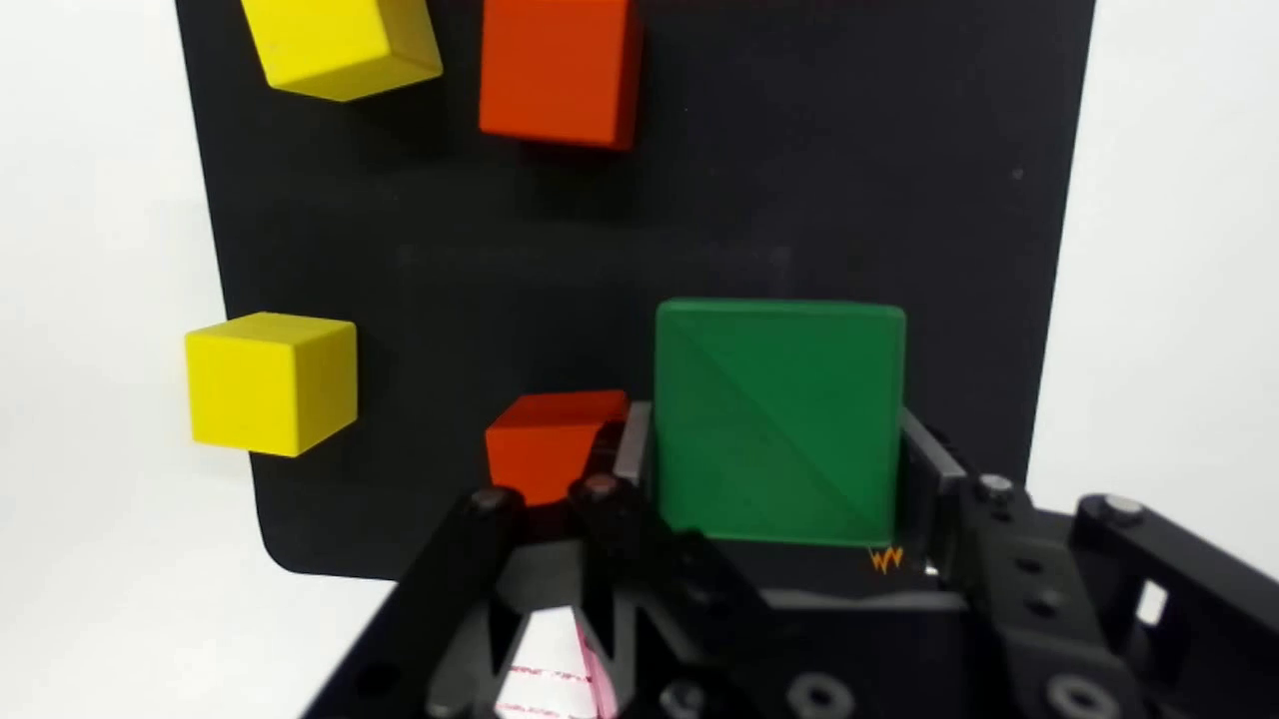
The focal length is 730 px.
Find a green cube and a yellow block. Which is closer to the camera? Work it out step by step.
Green cube: pixel (774, 370), depth ≈ 15.4 cm
Yellow block: pixel (268, 360), depth ≈ 29.1 cm
Compare the depths: 15.4 < 29.1
Closer: green cube
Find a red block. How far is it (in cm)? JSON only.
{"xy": [562, 43], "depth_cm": 24.6}
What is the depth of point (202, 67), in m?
0.32
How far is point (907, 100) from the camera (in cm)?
28.4
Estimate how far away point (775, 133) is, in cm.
29.3
